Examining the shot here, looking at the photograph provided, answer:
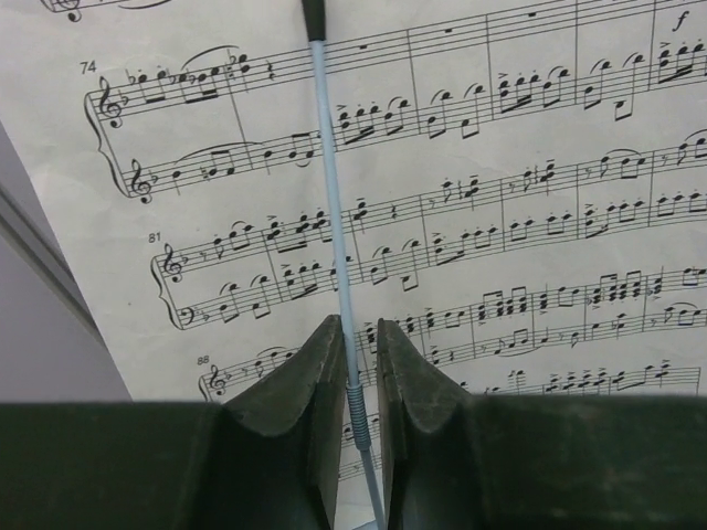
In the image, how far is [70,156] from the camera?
0.12 m

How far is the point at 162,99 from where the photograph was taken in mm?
123

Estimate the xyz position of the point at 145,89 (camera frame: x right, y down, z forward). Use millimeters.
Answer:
(-52, -44, 121)

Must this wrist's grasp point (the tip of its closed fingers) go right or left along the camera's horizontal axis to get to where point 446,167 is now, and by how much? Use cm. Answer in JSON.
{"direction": "right", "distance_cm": 2.5}

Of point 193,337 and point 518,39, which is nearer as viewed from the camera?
point 518,39

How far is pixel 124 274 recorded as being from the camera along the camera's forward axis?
139 mm

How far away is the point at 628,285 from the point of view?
0.16 metres

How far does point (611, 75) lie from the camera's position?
13.0 cm

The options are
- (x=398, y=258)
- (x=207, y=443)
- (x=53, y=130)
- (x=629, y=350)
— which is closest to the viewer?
(x=207, y=443)

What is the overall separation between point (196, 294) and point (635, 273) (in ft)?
0.47

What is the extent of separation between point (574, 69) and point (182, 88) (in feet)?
0.34

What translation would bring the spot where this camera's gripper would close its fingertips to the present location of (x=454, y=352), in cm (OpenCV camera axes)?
(3.3, 1.1, 1.4)

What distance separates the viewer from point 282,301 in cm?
15.0

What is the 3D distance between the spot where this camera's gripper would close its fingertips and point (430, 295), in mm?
25

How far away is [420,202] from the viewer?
0.461 feet

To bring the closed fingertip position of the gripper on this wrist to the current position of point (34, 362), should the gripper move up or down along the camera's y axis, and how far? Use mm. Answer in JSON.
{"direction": "down", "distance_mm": 107}

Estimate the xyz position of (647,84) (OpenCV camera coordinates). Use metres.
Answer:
(0.083, -0.051, 0.131)

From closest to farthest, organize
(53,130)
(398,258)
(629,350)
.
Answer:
(53,130) < (398,258) < (629,350)

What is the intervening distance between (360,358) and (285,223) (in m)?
0.05

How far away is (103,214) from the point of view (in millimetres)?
132

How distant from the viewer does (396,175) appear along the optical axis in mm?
136

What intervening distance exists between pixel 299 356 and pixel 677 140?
0.416 feet

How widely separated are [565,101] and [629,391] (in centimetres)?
11.2

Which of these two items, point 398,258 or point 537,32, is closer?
point 537,32

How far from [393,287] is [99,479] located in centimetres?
12.4

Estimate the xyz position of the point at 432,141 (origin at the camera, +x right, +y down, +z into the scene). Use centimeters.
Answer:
(2.2, -3.4, 13.3)

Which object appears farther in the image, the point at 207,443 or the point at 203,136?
the point at 203,136
